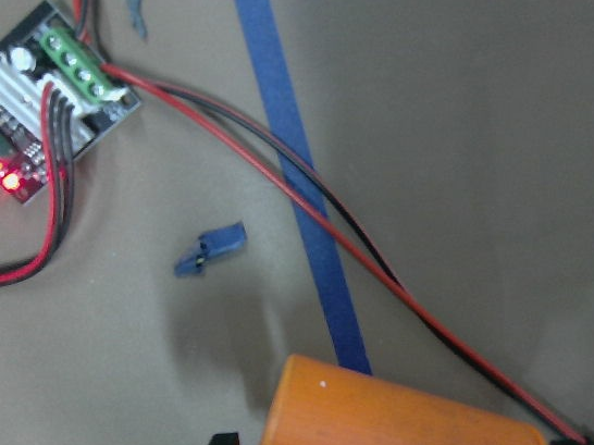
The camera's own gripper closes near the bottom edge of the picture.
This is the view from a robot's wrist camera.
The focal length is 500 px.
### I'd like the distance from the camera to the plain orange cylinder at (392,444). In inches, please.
5.2 inches

